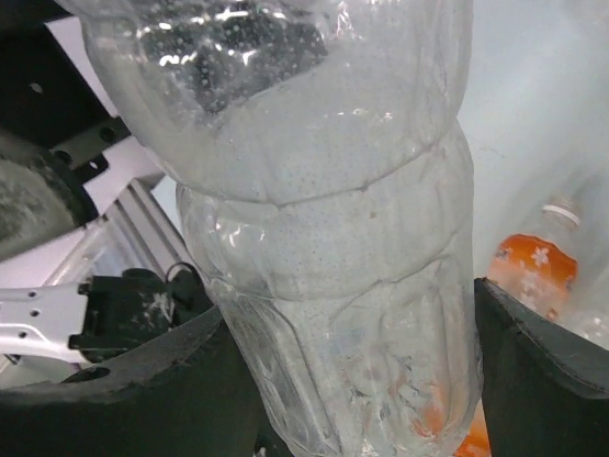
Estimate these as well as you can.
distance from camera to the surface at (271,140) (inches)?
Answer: 3.2 inches
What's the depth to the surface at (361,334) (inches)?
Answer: 3.8 inches
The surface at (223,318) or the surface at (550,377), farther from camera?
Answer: the surface at (223,318)
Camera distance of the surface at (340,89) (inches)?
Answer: 3.1 inches
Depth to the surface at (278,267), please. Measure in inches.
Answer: 3.5 inches
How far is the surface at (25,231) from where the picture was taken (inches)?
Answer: 3.5 inches
